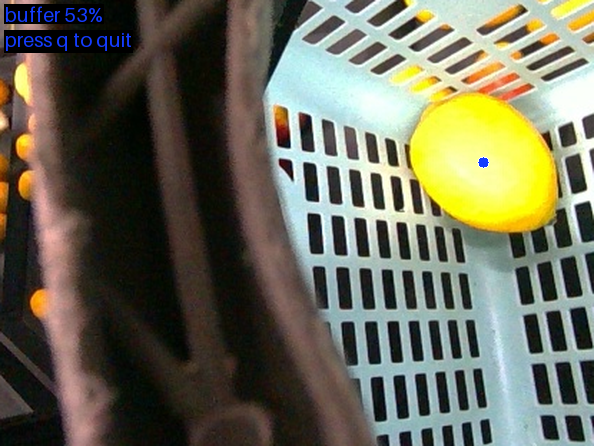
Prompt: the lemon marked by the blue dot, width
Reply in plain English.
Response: About 86 mm.

